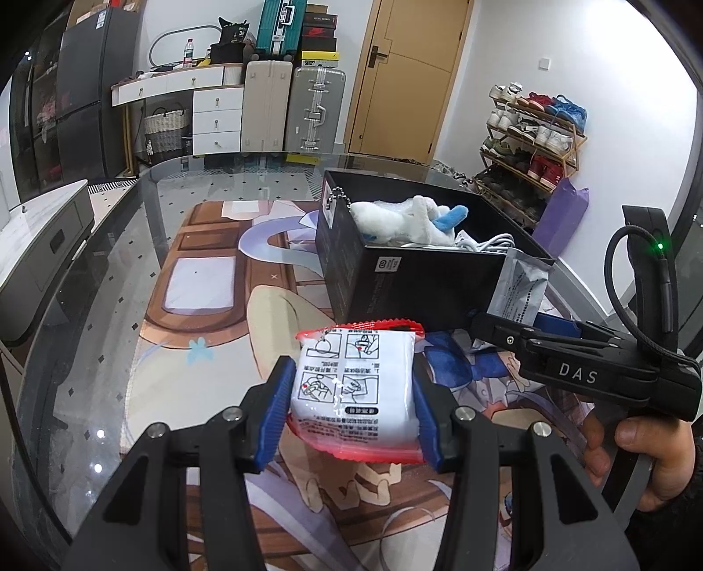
Compare the depth of the surface at (425, 146) and the surface at (222, 310). Which is farther?
The surface at (425, 146).
Taking the surface at (307, 359) as the reference, how far behind it is the surface at (451, 360) in depth? (Unit: millimeters)
72 millimetres.
Need the camera-distance difference: the surface at (261, 308) minus the surface at (266, 406). (Unit: millimeters)
105 millimetres.
Between the surface at (425, 146) and the surface at (222, 310), what's the distance? (Unit: millimeters)
2757 millimetres.
